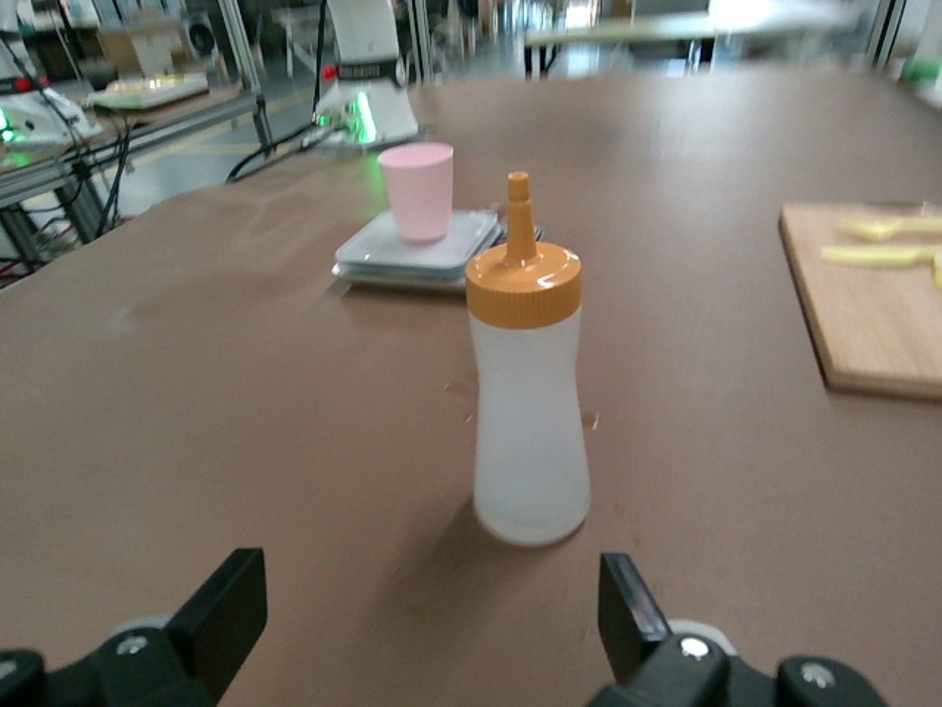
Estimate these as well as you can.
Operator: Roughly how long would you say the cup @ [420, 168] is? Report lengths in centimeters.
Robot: That's around 10.8 cm.
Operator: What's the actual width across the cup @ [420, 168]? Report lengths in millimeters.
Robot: Probably around 65 mm.
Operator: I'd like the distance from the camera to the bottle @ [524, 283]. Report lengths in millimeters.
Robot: I'd say 242 mm.
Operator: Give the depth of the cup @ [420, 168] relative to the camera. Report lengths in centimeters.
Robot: That's 54.3 cm.
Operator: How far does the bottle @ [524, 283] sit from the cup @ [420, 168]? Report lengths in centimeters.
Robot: I get 34.4 cm.
